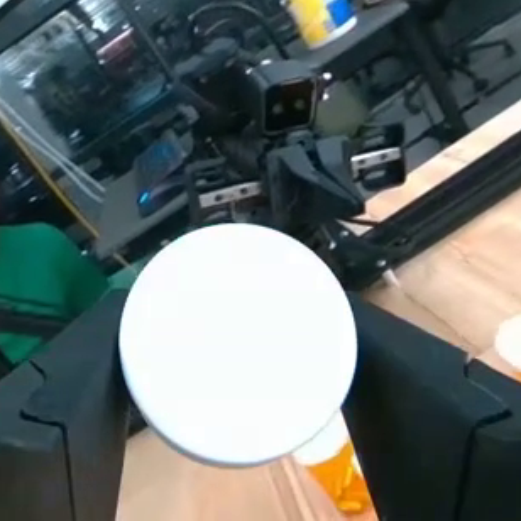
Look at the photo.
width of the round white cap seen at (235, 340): 3.5 centimeters
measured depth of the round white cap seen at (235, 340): 8.1 centimeters
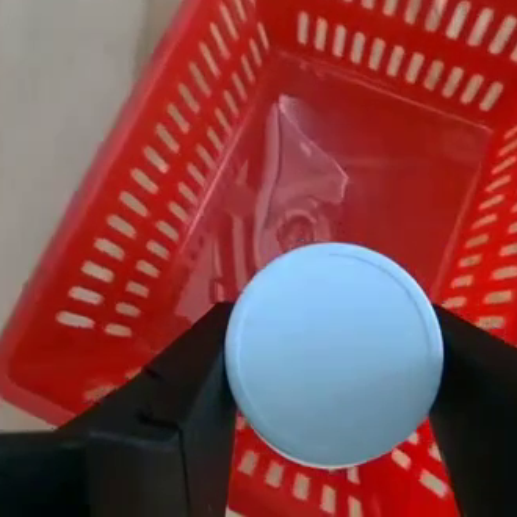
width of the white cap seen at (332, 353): 3.5 centimeters
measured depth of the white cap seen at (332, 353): 8.2 centimeters
